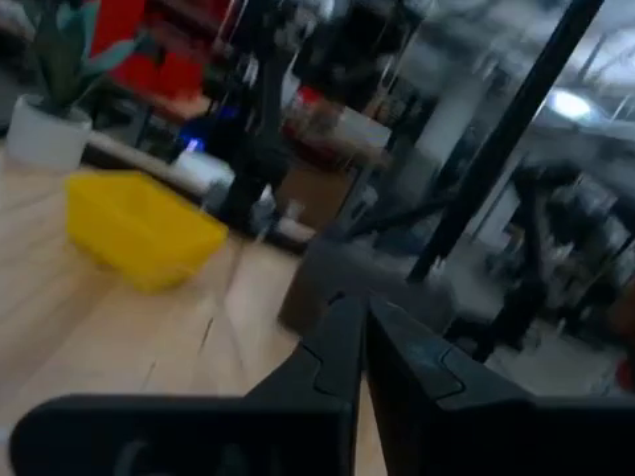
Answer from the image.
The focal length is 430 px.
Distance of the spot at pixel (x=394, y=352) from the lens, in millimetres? 76mm.
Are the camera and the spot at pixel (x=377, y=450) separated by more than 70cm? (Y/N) N.
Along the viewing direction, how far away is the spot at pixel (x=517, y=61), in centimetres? 402.6cm.
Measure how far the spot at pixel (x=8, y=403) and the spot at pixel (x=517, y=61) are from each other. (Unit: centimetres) 466.4cm.
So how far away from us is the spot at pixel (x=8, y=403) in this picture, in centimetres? 27.0cm.
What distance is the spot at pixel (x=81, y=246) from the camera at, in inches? 18.3in.
